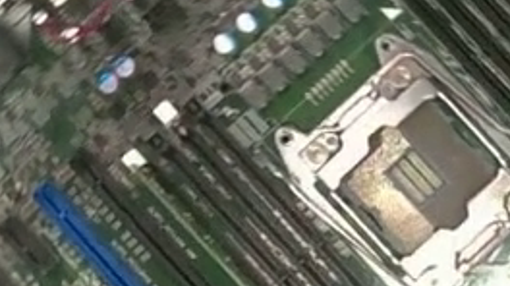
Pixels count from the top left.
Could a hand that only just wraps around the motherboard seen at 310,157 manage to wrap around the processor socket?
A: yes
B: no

A

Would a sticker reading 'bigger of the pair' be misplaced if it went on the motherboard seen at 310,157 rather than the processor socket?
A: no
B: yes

A

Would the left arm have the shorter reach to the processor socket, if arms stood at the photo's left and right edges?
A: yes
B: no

B

